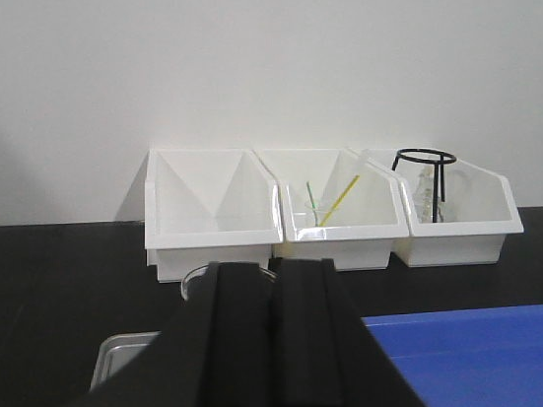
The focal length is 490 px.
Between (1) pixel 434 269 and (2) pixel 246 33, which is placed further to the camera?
(2) pixel 246 33

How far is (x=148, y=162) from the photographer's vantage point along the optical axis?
656 millimetres

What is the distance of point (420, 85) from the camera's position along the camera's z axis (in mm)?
786

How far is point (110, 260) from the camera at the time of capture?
0.618 m

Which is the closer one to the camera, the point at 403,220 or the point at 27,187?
the point at 403,220

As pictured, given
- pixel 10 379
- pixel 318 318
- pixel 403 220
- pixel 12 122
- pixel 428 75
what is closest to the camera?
pixel 318 318

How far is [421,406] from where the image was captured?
76mm

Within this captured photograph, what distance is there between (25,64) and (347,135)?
1.583 feet

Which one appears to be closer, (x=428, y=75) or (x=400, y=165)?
(x=400, y=165)

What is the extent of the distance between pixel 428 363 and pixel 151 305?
0.280 meters

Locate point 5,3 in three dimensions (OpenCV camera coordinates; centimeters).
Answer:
(-34.7, -26.1, 62.2)

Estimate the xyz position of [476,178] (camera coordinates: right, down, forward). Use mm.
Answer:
(291, -35, 695)

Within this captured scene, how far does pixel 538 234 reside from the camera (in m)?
0.779

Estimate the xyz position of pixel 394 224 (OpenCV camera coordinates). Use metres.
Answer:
(0.151, 0.025, 0.600)

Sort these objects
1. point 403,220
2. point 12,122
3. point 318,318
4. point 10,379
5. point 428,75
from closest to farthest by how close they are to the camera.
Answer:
point 318,318 < point 10,379 < point 403,220 < point 12,122 < point 428,75

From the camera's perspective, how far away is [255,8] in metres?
0.691

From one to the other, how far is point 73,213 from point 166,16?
320 mm

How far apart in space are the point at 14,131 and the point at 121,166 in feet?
0.491

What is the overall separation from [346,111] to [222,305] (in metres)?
0.699

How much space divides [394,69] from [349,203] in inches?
9.22

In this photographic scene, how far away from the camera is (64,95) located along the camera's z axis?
0.673 meters

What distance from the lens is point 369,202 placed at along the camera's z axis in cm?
66.2

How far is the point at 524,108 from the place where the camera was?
842 millimetres
